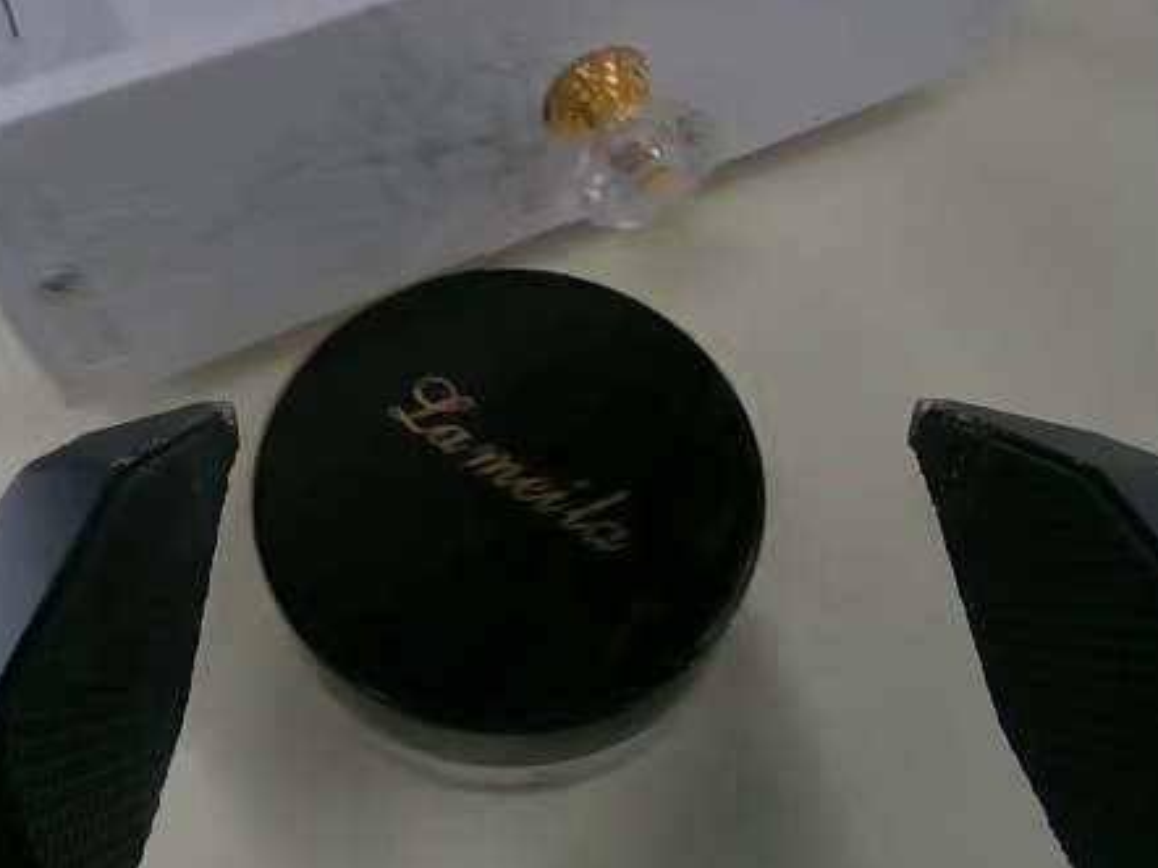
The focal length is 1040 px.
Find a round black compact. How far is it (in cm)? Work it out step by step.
Position in the image: (512, 489)
Edge pixels: (320, 350), (694, 671)
Apparent size = sqrt((694 - 320)^2 + (671 - 350)^2) = 493 px
Actual size ≈ 4.9 cm
Distance = focal length * actual size / apparent size = 1040 * 4.9 / 493 = 10.3 cm
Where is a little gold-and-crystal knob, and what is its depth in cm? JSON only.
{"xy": [651, 158], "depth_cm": 13.3}
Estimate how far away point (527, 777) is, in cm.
11.2
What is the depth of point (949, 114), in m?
0.17
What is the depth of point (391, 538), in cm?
10.4
